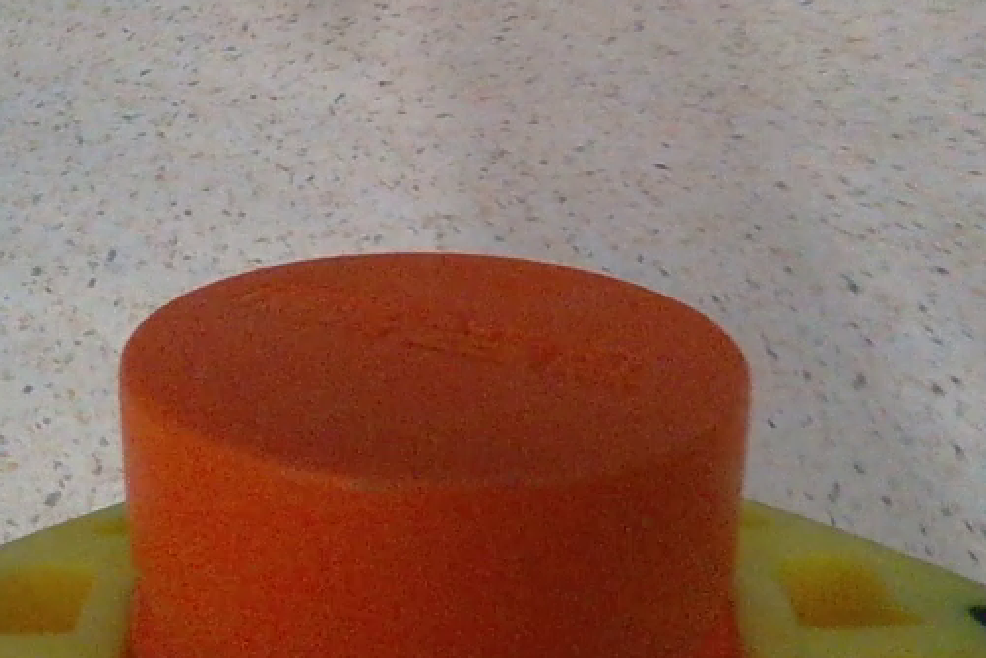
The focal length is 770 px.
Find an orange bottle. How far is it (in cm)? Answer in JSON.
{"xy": [428, 479], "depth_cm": 4.6}
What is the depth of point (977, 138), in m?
0.263
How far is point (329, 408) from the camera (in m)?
0.054
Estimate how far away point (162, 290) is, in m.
0.260
